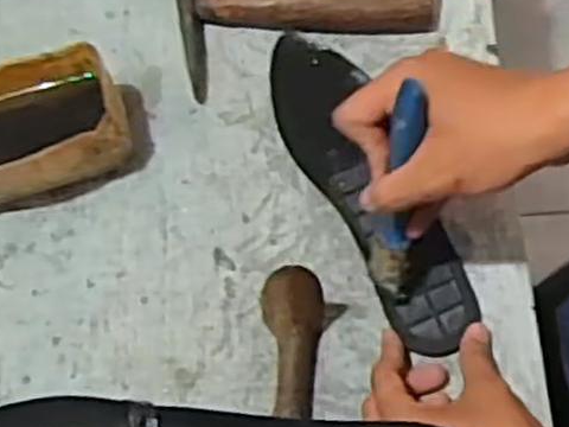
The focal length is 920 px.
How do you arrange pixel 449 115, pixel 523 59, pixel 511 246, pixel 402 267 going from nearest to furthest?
1. pixel 449 115
2. pixel 402 267
3. pixel 511 246
4. pixel 523 59

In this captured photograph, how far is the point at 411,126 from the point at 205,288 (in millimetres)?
200

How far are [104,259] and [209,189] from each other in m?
0.084

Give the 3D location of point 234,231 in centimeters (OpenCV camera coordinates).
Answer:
(-3.4, 1.2, 61.6)

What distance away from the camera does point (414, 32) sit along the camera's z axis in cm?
65.4

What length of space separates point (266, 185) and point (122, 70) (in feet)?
0.458

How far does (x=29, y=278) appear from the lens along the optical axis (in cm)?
61.9

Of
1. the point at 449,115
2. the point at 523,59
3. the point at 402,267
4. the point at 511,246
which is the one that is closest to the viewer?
the point at 449,115

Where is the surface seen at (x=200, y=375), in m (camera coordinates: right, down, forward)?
(-0.053, 0.102, 0.584)

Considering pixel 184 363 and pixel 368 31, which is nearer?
pixel 184 363

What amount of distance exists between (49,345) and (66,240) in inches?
2.86

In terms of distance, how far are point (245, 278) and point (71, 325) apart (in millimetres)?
117

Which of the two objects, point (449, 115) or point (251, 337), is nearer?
point (449, 115)

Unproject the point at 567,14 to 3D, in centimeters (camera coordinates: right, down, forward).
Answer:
(47.2, -33.2, 150.5)

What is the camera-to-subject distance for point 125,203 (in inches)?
24.79

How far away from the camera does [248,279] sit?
1.974 feet

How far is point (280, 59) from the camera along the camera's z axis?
2.129ft

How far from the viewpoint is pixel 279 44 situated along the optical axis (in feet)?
2.146

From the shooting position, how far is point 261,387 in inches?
22.88

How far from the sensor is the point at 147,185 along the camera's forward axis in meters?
0.631

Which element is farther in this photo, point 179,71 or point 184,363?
point 179,71

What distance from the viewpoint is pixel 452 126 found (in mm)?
461

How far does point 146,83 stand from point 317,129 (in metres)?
0.129
